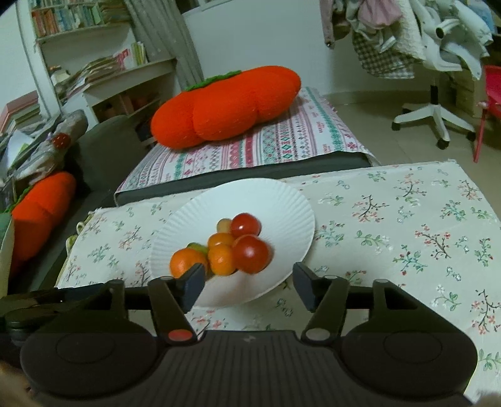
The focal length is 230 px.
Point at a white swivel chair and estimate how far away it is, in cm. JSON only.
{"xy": [435, 116], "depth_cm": 88.0}
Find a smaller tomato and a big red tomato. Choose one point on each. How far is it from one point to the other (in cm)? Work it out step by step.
Smaller tomato: pixel (246, 224), depth ≈ 29.1 cm
Big red tomato: pixel (251, 254), depth ≈ 23.5 cm
Difference in the image plane ≈ 2.7 cm
Depth difference = 29.1 - 23.5 = 5.6 cm
Straight-line distance = sqrt(difference in the image plane^2 + depth difference^2) = sqrt(2.7^2 + 5.6^2) = 6.2 cm
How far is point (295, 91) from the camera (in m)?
0.43
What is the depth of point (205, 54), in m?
1.56
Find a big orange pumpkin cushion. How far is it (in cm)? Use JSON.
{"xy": [225, 106], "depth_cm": 38.6}
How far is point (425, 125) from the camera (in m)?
1.05
